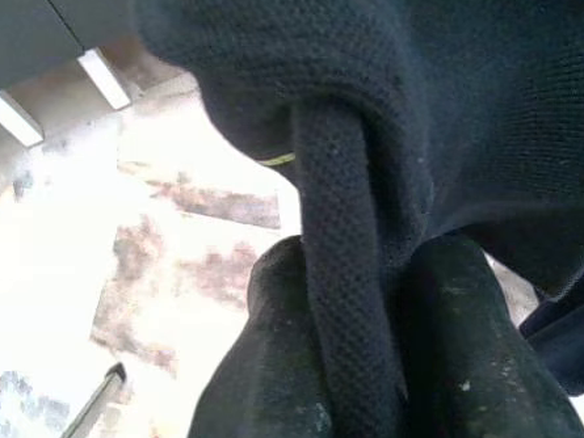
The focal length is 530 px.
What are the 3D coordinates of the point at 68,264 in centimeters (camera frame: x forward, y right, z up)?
(92.5, -38.0, -7.9)

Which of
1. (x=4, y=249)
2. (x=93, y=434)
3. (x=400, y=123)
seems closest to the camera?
(x=400, y=123)

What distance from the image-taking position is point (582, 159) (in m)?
0.088

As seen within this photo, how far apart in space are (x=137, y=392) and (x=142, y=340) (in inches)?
3.17

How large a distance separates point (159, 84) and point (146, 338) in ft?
1.718

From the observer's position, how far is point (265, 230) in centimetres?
88.6

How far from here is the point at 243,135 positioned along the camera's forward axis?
2.68 inches

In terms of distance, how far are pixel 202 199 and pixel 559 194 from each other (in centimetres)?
86.9

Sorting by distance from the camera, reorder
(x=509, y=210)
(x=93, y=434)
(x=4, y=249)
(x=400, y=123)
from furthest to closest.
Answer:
(x=4, y=249), (x=93, y=434), (x=509, y=210), (x=400, y=123)

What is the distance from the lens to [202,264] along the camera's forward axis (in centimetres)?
87.7

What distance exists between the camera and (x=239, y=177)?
0.947m

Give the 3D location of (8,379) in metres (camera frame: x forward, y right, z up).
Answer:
(0.847, -0.445, -0.254)

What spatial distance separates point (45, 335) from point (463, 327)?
0.926 metres

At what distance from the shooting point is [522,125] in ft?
0.289

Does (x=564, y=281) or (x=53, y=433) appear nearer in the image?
(x=564, y=281)

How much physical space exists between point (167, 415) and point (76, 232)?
37.4 cm

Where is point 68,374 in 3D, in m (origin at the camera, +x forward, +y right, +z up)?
(0.831, -0.346, -0.242)

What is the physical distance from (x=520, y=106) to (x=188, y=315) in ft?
2.614

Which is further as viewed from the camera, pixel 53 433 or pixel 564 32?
pixel 53 433

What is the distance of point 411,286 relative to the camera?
0.075 metres

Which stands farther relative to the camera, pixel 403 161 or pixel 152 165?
pixel 152 165

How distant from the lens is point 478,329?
0.062 meters

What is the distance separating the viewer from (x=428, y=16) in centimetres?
7.2
